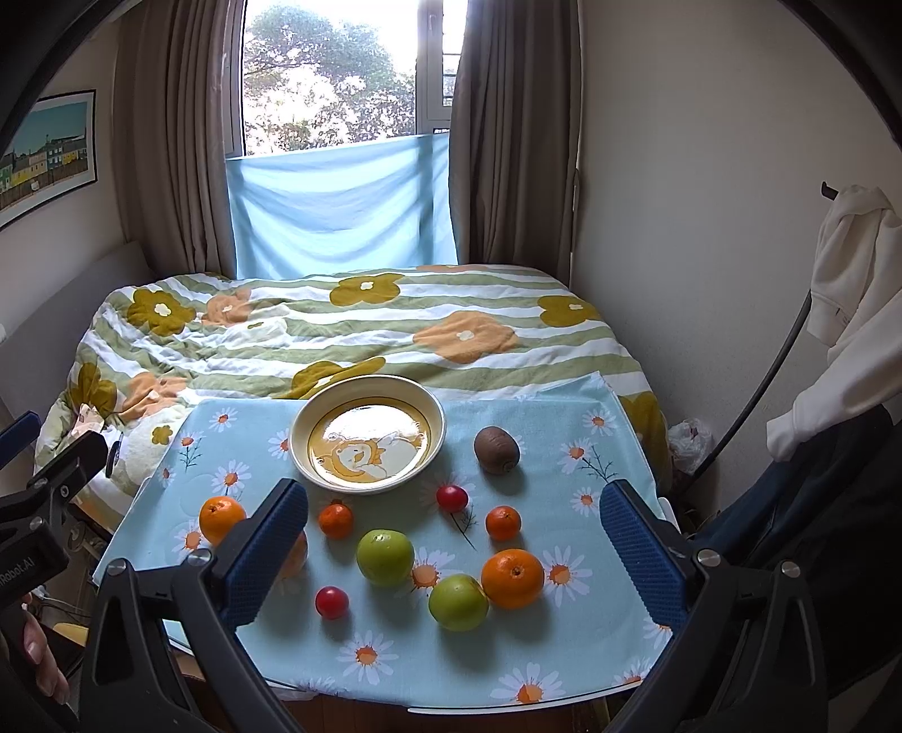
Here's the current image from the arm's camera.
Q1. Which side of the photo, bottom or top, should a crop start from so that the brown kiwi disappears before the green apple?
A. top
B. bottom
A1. A

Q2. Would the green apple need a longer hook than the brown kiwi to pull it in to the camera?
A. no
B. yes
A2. A

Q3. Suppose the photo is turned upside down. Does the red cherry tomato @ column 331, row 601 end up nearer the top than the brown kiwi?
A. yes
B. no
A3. A

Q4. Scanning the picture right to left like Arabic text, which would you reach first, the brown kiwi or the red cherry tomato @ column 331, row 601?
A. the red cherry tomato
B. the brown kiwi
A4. B

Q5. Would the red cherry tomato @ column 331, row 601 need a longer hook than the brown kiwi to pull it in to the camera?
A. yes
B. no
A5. B

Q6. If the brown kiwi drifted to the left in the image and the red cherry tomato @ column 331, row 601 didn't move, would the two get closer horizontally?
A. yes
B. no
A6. A

